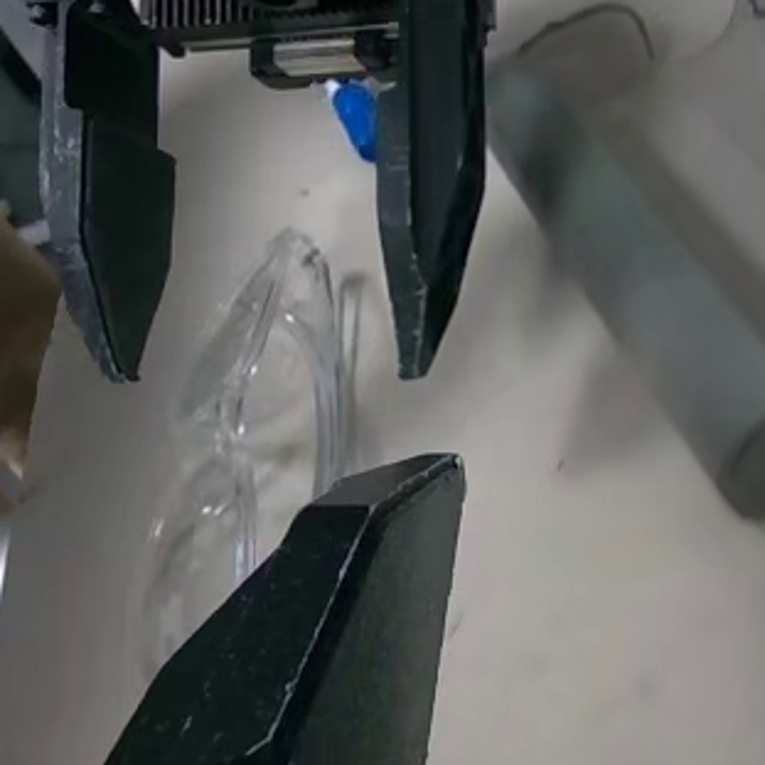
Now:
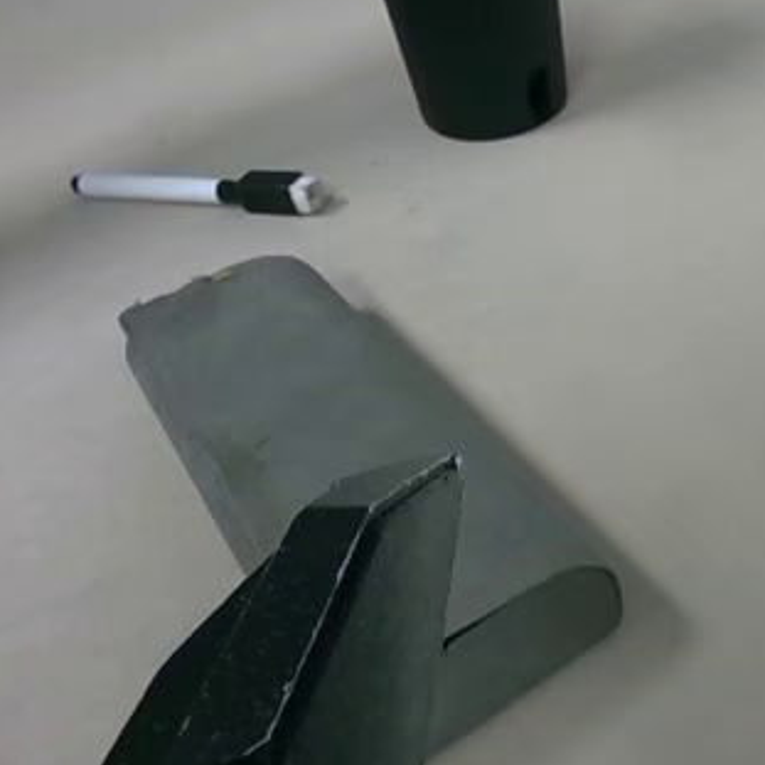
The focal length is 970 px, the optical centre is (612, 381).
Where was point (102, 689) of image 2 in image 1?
[453, 415]
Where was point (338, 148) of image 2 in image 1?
out of view
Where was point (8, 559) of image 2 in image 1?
[363, 293]
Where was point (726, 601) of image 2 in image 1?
out of view
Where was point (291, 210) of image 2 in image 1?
out of view
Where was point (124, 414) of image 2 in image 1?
hidden
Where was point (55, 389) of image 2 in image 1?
hidden
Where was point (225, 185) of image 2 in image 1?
out of view
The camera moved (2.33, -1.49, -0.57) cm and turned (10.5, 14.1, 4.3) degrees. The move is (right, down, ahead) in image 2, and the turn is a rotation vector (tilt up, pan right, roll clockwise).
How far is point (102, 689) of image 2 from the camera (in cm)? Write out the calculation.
Match in image 1: (453, 415)
Lens distortion: too large to triangulate
Depth ≈ 20.5 cm
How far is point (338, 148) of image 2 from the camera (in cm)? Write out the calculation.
Match in image 1: out of view, so can't triangulate
Depth ≈ 37.0 cm
